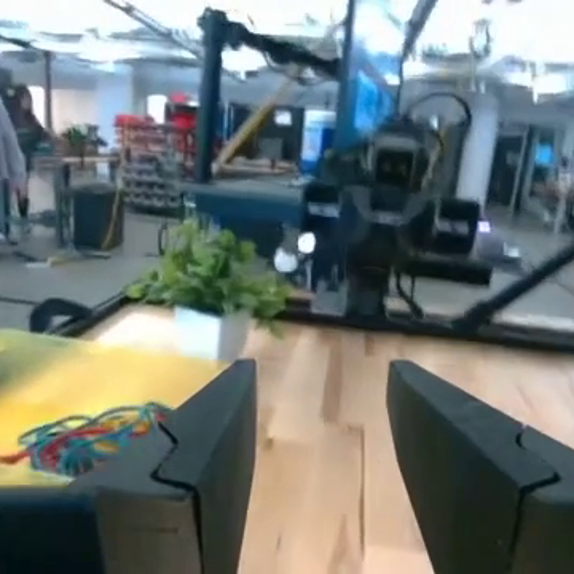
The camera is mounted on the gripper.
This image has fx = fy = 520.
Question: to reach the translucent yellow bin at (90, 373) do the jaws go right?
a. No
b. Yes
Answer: a

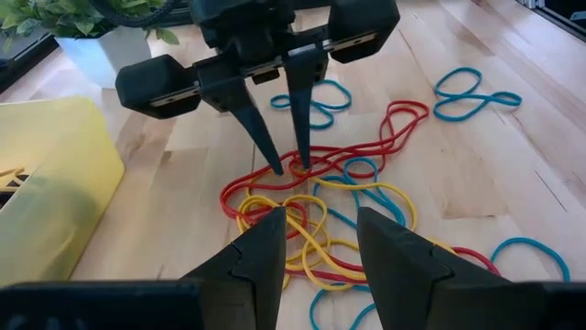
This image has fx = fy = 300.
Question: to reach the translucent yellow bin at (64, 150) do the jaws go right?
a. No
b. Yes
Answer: a

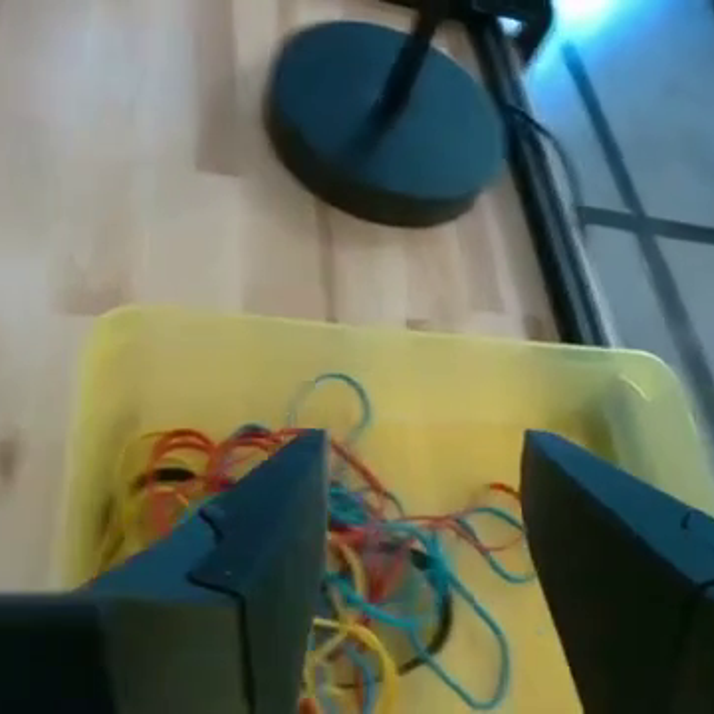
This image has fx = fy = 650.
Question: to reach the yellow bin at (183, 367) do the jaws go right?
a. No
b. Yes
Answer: a

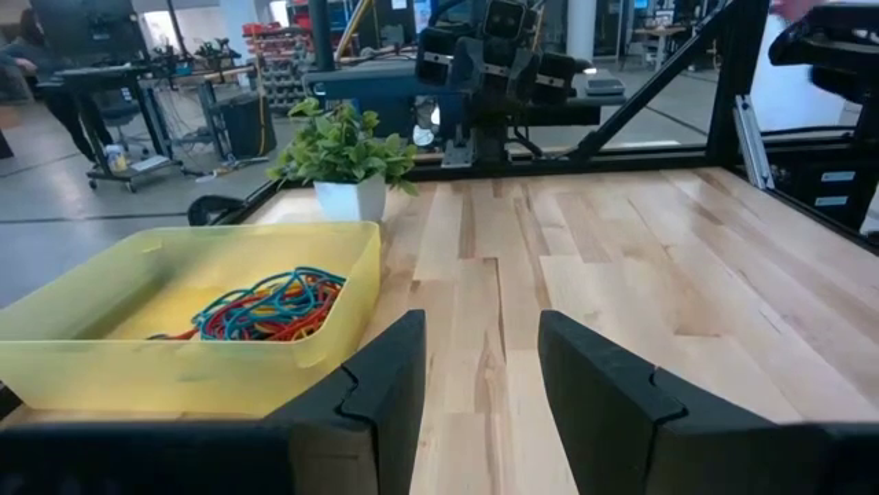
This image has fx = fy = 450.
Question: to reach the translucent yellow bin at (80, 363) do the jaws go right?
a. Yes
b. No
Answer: b

